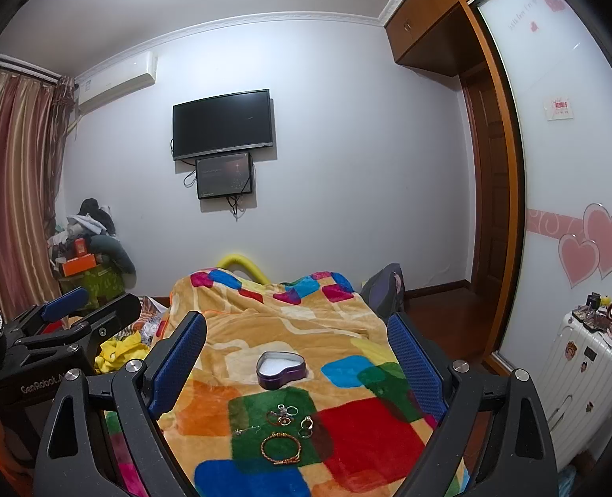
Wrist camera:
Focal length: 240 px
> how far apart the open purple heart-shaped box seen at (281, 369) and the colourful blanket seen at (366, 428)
21 cm.
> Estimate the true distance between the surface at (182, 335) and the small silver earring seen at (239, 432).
32 cm.
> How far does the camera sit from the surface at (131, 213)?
158 cm.
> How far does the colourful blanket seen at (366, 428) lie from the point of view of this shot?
29 cm.
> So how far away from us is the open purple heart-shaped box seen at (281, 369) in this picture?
45 cm.
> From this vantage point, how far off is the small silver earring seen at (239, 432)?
29 cm.
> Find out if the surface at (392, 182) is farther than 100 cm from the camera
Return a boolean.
True
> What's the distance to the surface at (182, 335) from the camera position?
10 cm.
